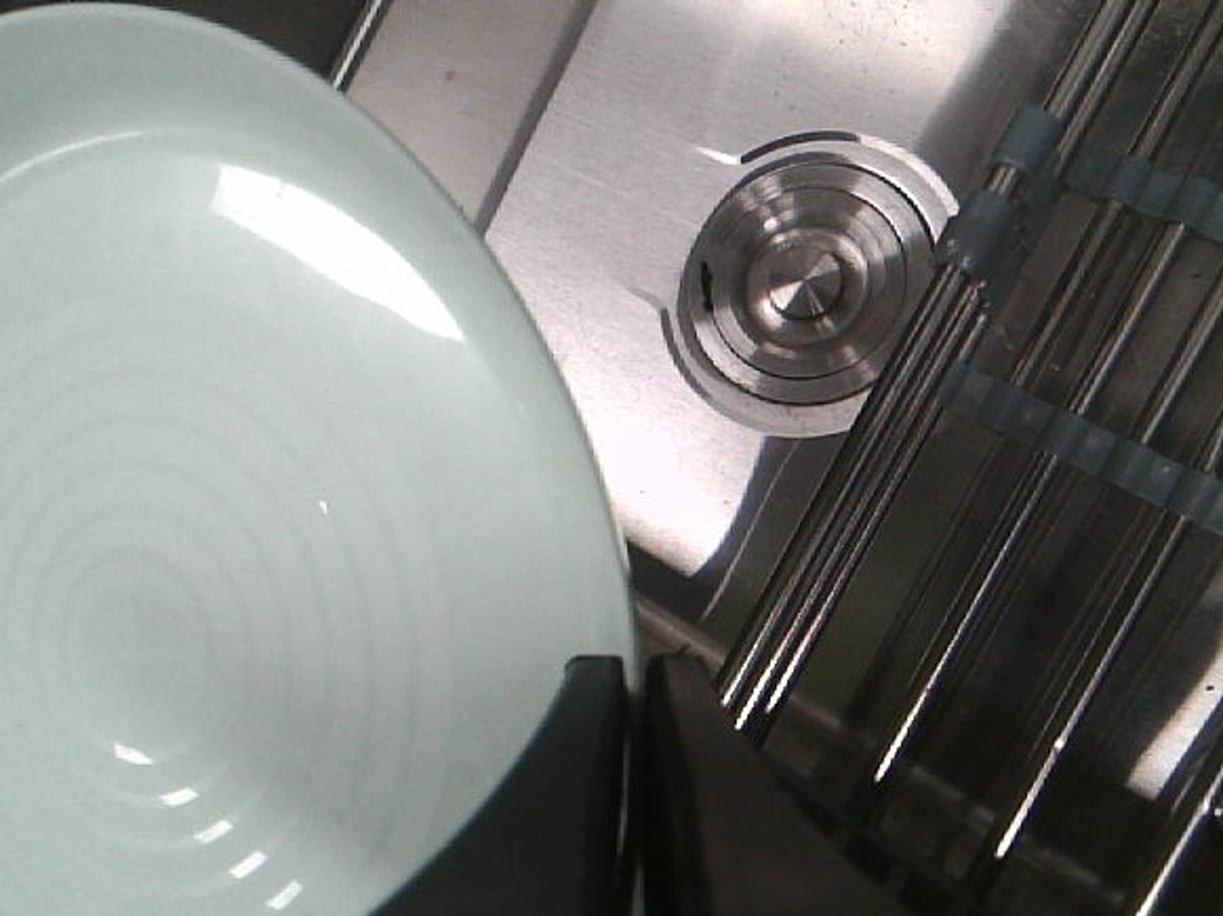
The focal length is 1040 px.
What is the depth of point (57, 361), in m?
0.156
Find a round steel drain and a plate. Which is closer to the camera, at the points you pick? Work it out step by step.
Round steel drain: at (805, 274), depth ~ 46.9 cm
Plate: at (295, 546), depth ~ 14.5 cm
Depths: 14.5 < 46.9
Closer: plate
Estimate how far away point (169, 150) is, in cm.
14.6
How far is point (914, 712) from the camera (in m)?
0.337
